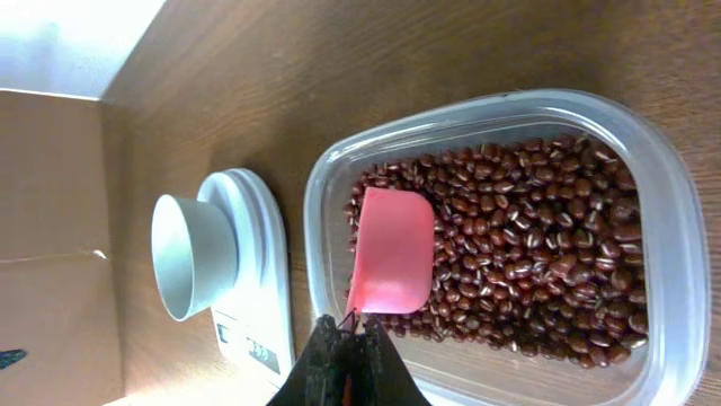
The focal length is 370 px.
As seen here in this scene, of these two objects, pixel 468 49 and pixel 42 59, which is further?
pixel 42 59

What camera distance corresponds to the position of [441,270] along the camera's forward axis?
17.8 cm

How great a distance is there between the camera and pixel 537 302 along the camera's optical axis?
15.9cm

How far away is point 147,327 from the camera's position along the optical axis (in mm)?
768

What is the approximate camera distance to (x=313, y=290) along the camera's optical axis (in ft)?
0.658

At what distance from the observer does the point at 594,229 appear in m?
0.128

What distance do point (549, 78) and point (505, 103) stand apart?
0.075 m

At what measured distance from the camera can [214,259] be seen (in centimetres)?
32.2

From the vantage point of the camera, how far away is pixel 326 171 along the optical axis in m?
0.191

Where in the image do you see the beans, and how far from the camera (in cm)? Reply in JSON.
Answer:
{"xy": [541, 259], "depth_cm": 14.5}

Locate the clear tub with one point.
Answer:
[665, 227]

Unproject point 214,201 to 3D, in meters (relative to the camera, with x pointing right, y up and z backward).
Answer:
(-0.147, 0.001, -0.376)

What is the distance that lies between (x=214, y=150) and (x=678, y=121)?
450 millimetres

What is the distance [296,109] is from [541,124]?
0.799ft

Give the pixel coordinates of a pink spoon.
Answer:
[393,250]

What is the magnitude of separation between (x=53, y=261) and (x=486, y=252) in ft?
3.660

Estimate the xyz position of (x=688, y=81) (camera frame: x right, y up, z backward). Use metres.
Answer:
(0.130, 0.047, -0.142)

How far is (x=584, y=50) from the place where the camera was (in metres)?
0.167

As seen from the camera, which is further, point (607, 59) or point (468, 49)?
point (468, 49)

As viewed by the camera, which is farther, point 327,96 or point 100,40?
point 100,40
